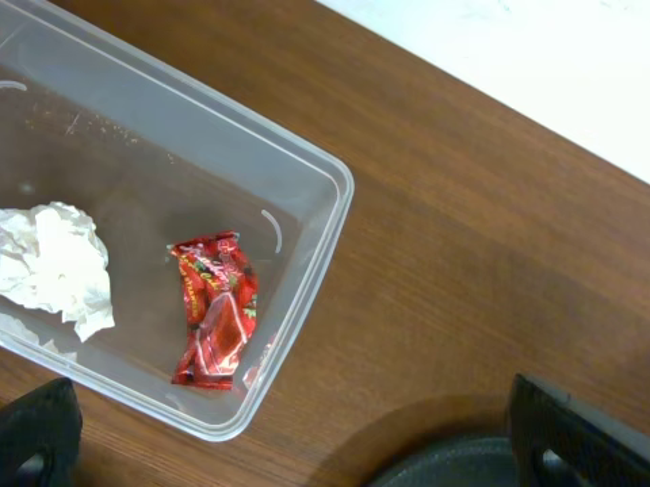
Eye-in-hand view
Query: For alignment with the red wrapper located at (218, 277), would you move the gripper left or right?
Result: left
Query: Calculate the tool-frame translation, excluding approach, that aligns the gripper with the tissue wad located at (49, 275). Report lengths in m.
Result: 0.167 meters to the left and 0.076 meters down
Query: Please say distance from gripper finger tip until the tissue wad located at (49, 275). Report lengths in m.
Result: 0.260 meters
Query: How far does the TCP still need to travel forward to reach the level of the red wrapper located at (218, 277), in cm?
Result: 20.7 centimeters
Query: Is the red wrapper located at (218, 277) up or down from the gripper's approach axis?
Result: down
